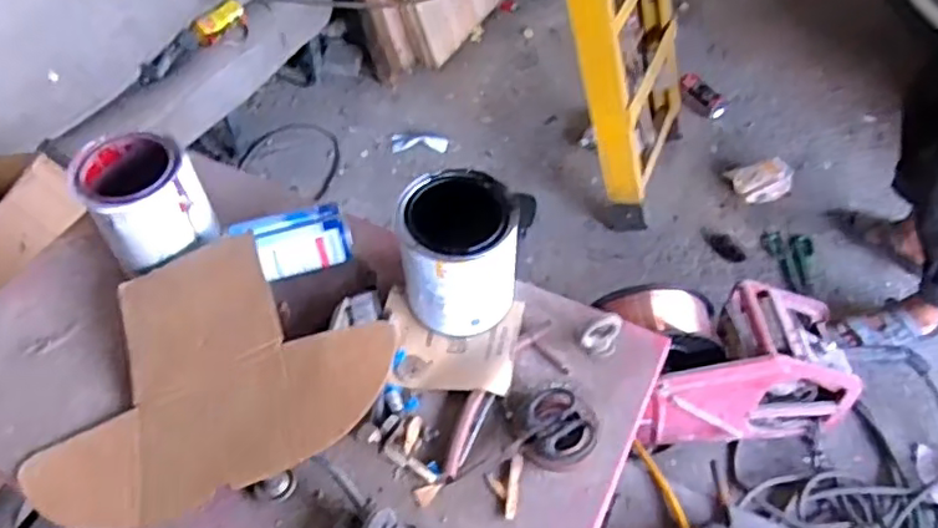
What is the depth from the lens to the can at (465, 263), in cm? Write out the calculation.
Edge pixels: (465, 168), (465, 337)
Actual size across the view ≈ 16.5 cm
Size in pixels = 337 − 168 = 169 px
Focal length ≈ 710 px
Distance = focal length × actual size ÷ size in pixels = 710 × 16.5 ÷ 169 = 69.3 cm
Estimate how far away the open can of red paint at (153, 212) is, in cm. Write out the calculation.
Edge pixels: (103, 137), (168, 262)
Actual size across the view ≈ 14.6 cm
Size in pixels = √((168 − 103)² + (262 − 137)²) = 141 px
Distance = focal length × actual size ÷ size in pixels = 710 × 14.6 ÷ 141 = 73.5 cm
